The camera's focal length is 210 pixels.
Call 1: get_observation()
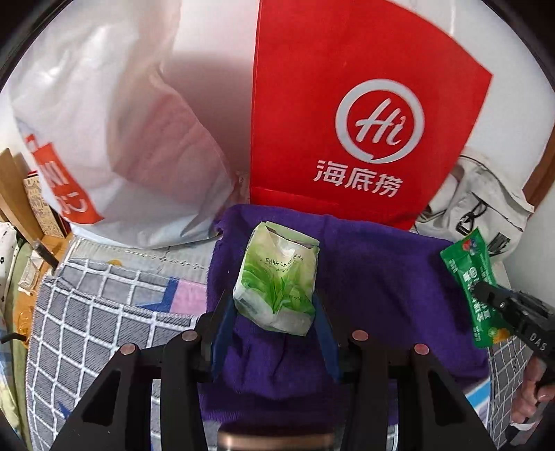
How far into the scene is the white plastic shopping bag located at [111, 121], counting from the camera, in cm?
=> 8.5
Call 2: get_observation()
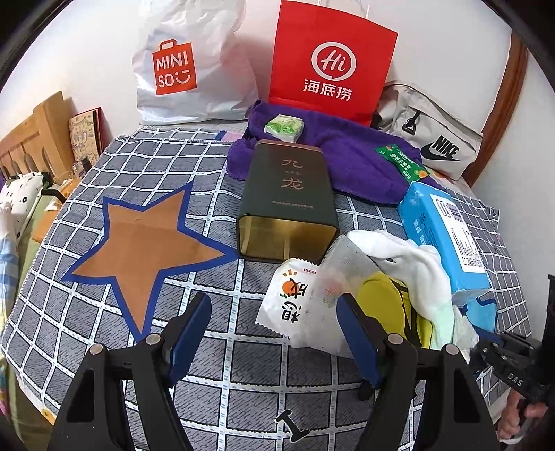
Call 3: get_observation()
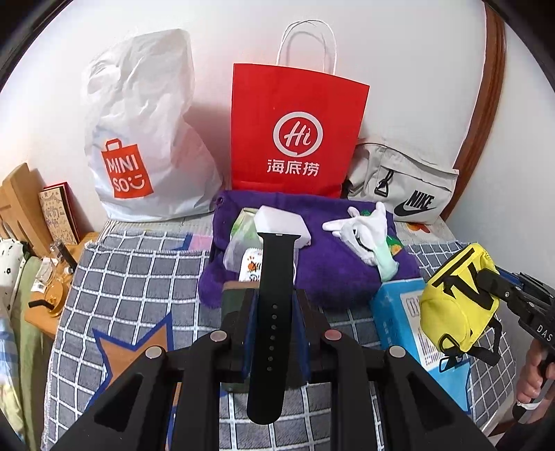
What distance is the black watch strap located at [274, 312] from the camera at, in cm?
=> 12.0
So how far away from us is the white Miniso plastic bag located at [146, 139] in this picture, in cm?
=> 22.5
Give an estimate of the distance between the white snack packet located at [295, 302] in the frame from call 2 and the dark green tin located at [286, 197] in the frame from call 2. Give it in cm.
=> 7.9
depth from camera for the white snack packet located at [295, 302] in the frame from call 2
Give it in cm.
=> 14.3
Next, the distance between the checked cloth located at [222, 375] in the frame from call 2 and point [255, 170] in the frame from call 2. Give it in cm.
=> 17.4
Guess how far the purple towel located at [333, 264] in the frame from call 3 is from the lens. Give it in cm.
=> 34.2
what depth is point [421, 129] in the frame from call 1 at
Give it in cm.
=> 13.2
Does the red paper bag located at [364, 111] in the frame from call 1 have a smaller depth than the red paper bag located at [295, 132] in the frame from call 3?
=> Yes.
